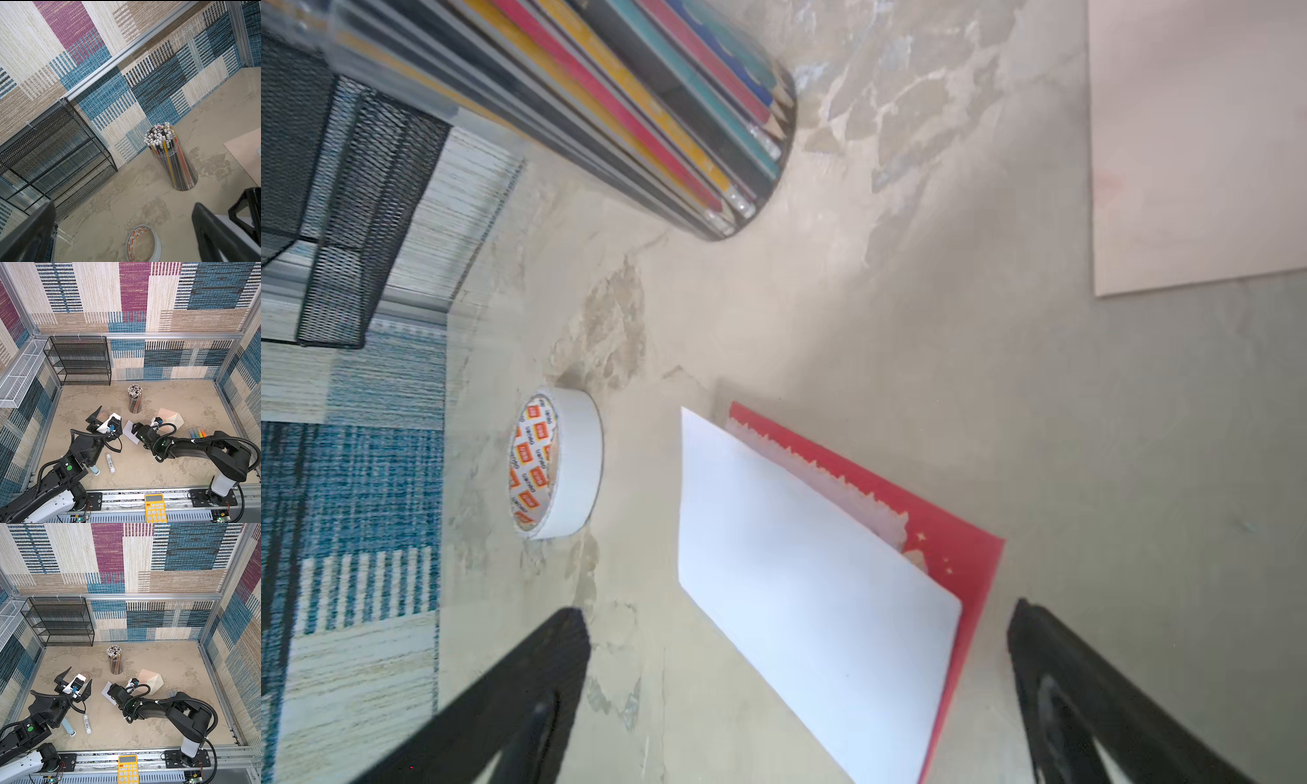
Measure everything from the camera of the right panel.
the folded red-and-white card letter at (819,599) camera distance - 16 cm.
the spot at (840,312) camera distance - 17 cm.
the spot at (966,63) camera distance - 14 cm.
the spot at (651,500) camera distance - 24 cm.
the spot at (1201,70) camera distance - 10 cm.
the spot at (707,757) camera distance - 19 cm.
